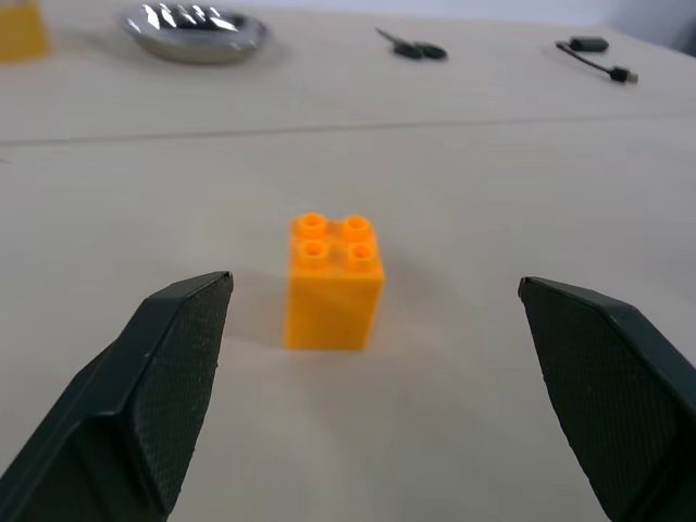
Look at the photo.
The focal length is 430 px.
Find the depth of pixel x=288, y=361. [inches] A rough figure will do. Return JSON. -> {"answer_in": 6}
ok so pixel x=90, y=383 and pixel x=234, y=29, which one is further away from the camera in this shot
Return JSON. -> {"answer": "pixel x=234, y=29"}
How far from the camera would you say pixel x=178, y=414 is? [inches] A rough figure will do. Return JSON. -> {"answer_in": 3}
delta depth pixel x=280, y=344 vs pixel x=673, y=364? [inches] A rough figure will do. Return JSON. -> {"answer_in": 4}
